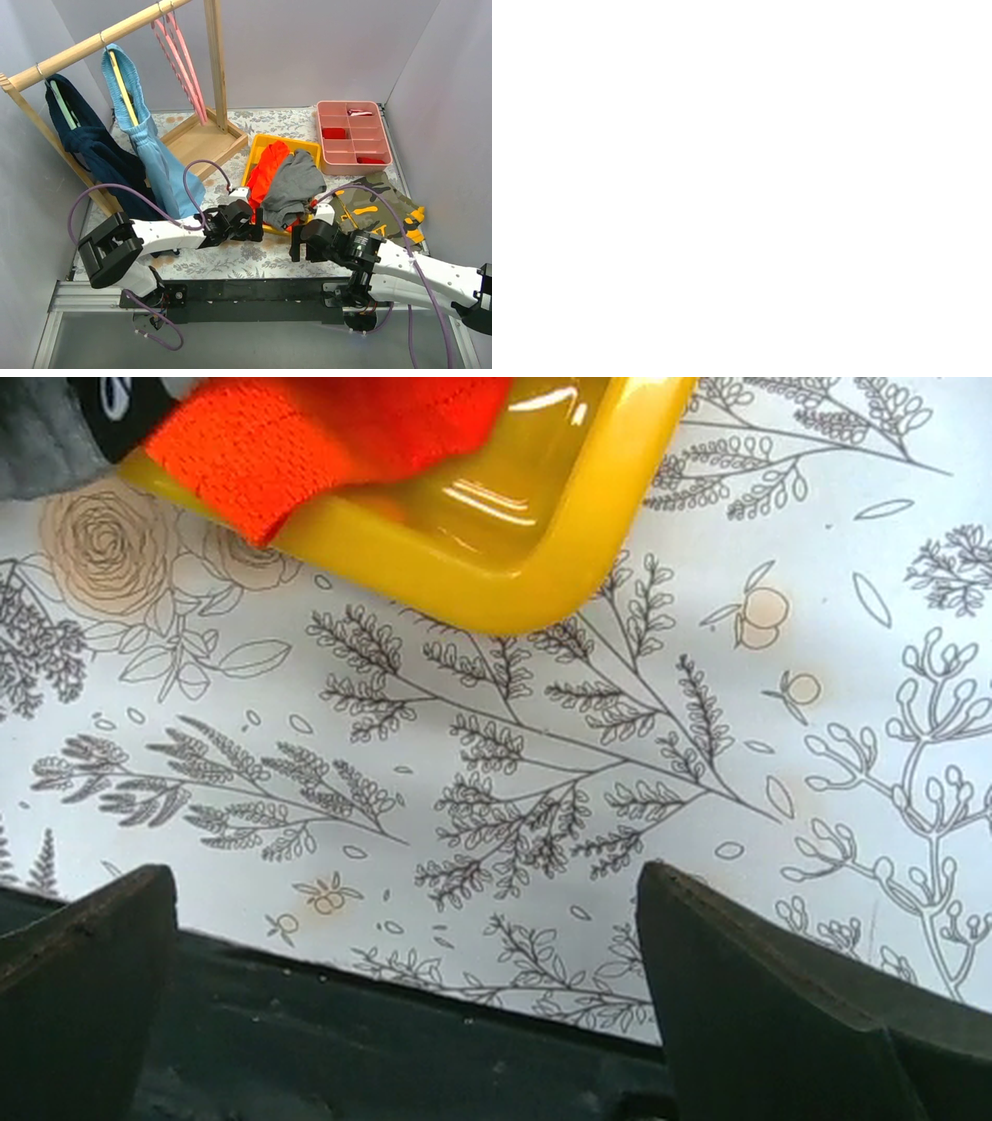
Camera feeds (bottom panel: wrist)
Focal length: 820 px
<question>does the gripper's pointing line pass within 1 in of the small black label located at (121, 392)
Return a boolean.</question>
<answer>false</answer>
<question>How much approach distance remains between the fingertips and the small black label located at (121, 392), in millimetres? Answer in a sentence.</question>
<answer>In the pointing direction, the distance still to close between the jaws and the small black label located at (121, 392) is 48 mm.</answer>
